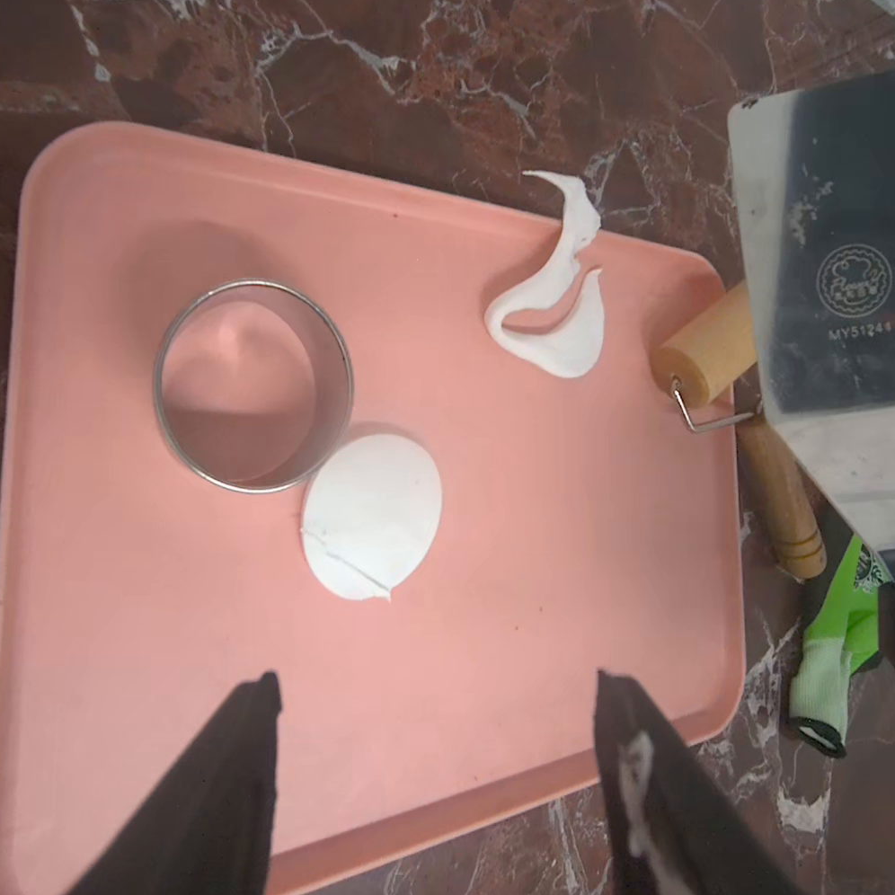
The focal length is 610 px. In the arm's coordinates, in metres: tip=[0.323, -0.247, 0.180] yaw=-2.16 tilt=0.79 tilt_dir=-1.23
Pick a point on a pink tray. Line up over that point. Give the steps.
Pink tray: at (160, 593)
Spot straight below the gripper: (217, 562)
Error right in the picture ~ -0.020 m
Error up in the picture ~ -0.008 m
Picture right, in the arm's axes = (cos(yaw), sin(yaw)) = (cos(-2.16), sin(-2.16)) = (-0.556, -0.831)
Picture up, in the arm's axes = (-sin(yaw), cos(yaw)) = (0.831, -0.556)
Move = error right * picture right + error up * picture up = -0.020 * (-0.556, -0.831) + (-0.008) * (0.831, -0.556) = (0.004, 0.021) m
Target = tip + move = (0.323, -0.247) + (0.004, 0.021) = (0.327, -0.226) m
Length of the move = sqrt(0.004**2 + 0.021**2) = 0.021 m
Lined up before moving (within 0.02 m)? 0.021 >= 0.02, so no
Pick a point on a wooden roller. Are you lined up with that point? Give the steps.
Wooden roller: at (704, 358)
Spot straight below the gripper: (217, 562)
Error right in the picture ~ 0.246 m
Error up in the picture ~ 0.087 m
Picture right, in the arm's axes = (cos(yaw), sin(yaw)) = (cos(-2.16), sin(-2.16)) = (-0.556, -0.831)
Picture up, in the arm's axes = (-sin(yaw), cos(yaw)) = (0.831, -0.556)
Move = error right * picture right + error up * picture up = 0.246 * (-0.556, -0.831) + 0.087 * (0.831, -0.556) = (-0.064, -0.253) m
Target = tip + move = (0.323, -0.247) + (-0.064, -0.253) = (0.259, -0.500) m
Length of the move = sqrt((-0.064)**2 + (-0.253)**2) = 0.261 m
Lined up (within 0.02 m)? 0.261 >= 0.02, so no
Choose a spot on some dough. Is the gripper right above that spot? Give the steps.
Dough: at (376, 496)
Spot straight below the gripper: (217, 562)
Error right in the picture ~ 0.063 m
Error up in the picture ~ 0.022 m
Picture right, in the arm's axes = (cos(yaw), sin(yaw)) = (cos(-2.16), sin(-2.16)) = (-0.556, -0.831)
Picture up, in the arm's axes = (-sin(yaw), cos(yaw)) = (0.831, -0.556)
Move = error right * picture right + error up * picture up = 0.063 * (-0.556, -0.831) + 0.022 * (0.831, -0.556) = (-0.017, -0.065) m
Target = tip + move = (0.323, -0.247) + (-0.017, -0.065) = (0.306, -0.312) m
Length of the move = sqrt((-0.017)**2 + (-0.065)**2) = 0.067 m
Lined up (within 0.02 m)? 0.067 >= 0.02, so no
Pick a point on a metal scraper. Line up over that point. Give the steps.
Metal scraper: at (837, 152)
Spot straight below the gripper: (217, 562)
Error right in the picture ~ 0.142 m
Error up in the picture ~ 0.122 m
Picture right, in the arm's axes = (cos(yaw), sin(yaw)) = (cos(-2.16), sin(-2.16)) = (-0.556, -0.831)
Picture up, in the arm's axes = (-sin(yaw), cos(yaw)) = (0.831, -0.556)
Move = error right * picture right + error up * picture up = 0.142 * (-0.556, -0.831) + 0.122 * (0.831, -0.556) = (0.022, -0.186) m
Target = tip + move = (0.323, -0.247) + (0.022, -0.186) = (0.345, -0.433) m
Length of the move = sqrt(0.022**2 + (-0.186)**2) = 0.187 m
Lined up before moving (within 0.02 m)? 0.187 >= 0.02, so no
